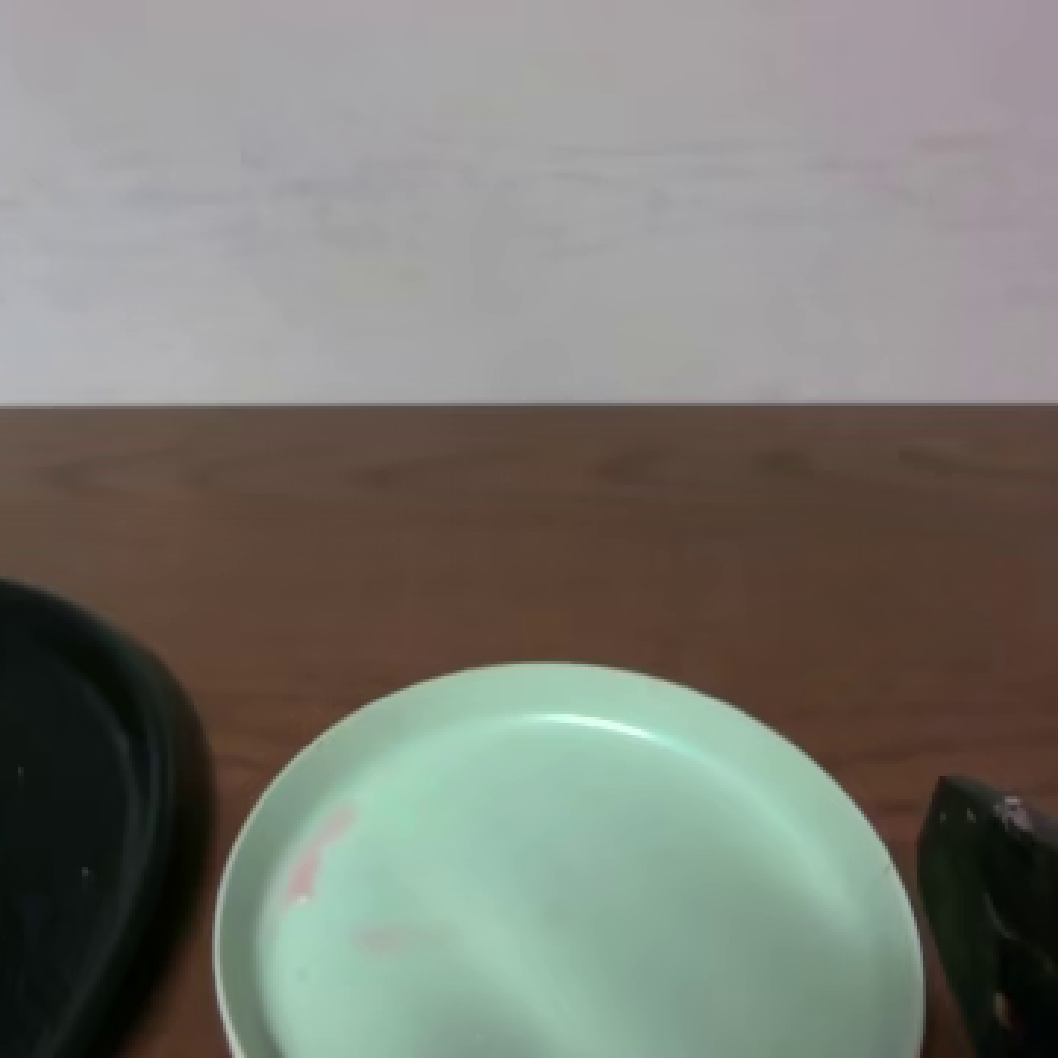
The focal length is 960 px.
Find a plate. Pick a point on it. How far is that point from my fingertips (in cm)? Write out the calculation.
Where the fingertips would meet: pixel (418, 875), depth ≈ 9.5 cm
Plate: pixel (556, 868), depth ≈ 29.2 cm
Ahead = object depth - fingertip depth = 29.2 - 9.5 = 19.7 cm
Right of the fingertips ≈ 4.2 cm
Down from the fingertips ≈ 7.0 cm
Total distance = sqrt(ahead^2 + right^2 + down^2) = sqrt(19.7^2 + 4.2^2 + 7.0^2) = 21.3 cm
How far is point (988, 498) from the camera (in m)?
0.489
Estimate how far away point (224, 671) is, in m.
0.402
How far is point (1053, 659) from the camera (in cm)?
37.6
